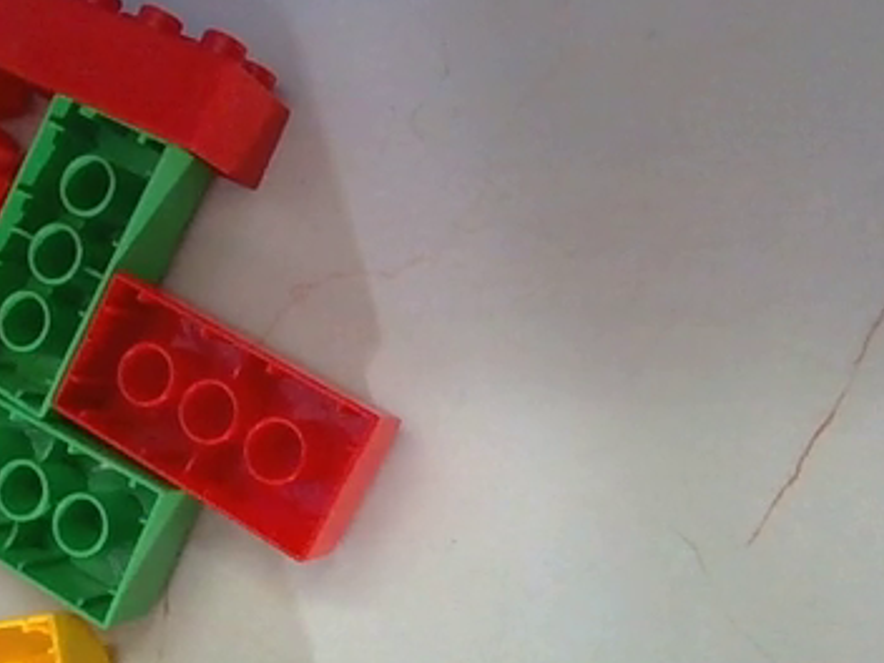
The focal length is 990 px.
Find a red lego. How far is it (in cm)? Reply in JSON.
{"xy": [264, 443], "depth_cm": 19.2}
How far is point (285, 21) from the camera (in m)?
0.22
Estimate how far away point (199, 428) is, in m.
0.20
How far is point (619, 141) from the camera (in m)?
0.19
